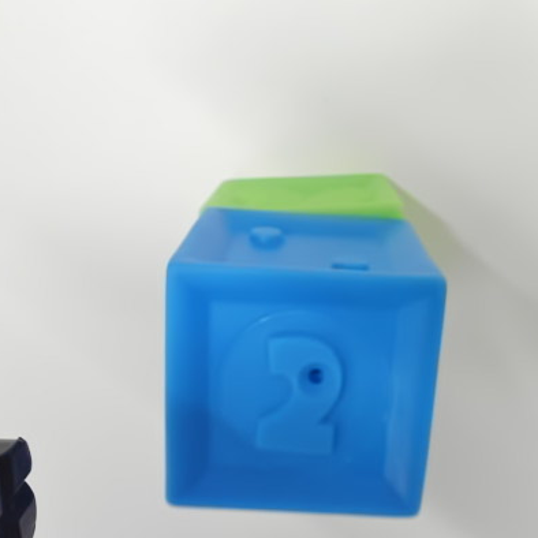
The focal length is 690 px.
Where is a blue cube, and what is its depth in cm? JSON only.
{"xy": [305, 318], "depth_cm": 13.1}
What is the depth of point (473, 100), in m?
0.22
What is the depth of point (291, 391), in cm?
13.5
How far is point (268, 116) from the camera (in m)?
0.22
